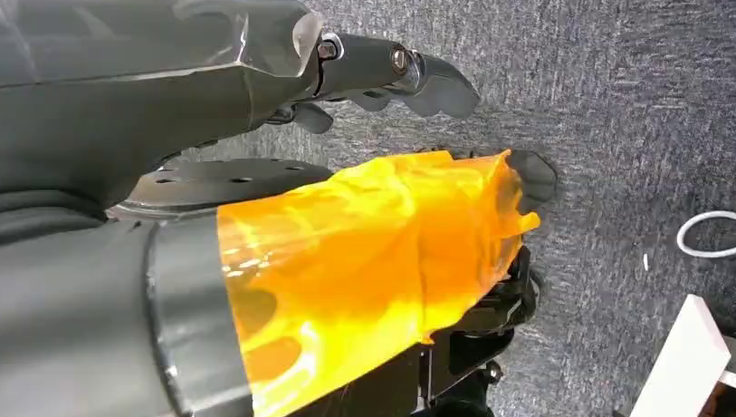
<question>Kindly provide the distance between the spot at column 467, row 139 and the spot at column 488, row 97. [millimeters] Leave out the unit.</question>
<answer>64</answer>
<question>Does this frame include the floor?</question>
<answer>Yes</answer>
